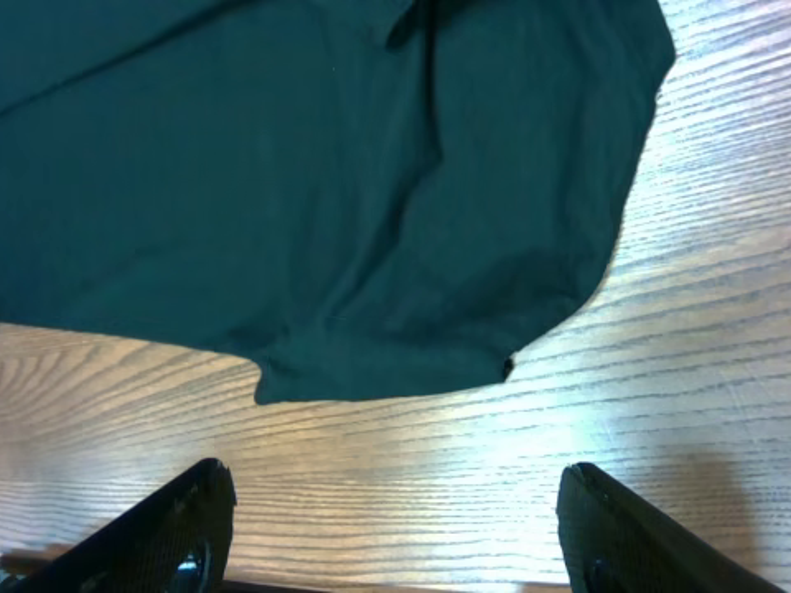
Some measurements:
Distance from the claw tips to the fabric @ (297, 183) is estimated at 0.27 metres.
